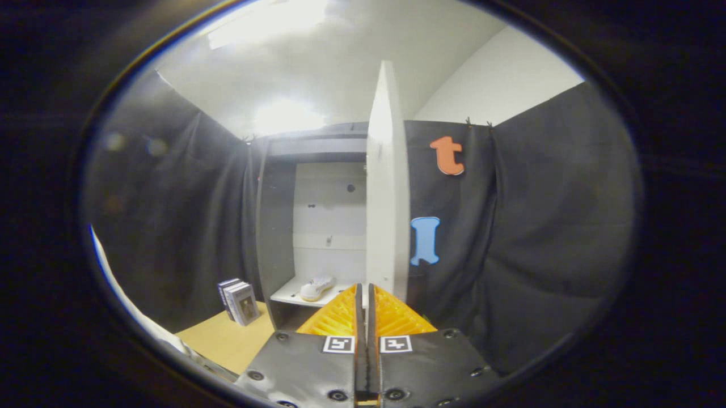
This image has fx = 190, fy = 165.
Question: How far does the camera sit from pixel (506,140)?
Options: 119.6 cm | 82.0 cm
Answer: 82.0 cm

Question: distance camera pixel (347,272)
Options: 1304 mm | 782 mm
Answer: 782 mm

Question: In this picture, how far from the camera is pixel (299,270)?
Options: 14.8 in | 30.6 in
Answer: 30.6 in

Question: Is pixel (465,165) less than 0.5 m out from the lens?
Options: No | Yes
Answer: No

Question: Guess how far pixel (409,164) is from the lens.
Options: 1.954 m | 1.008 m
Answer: 1.008 m

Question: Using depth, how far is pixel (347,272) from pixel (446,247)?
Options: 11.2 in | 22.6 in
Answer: 22.6 in

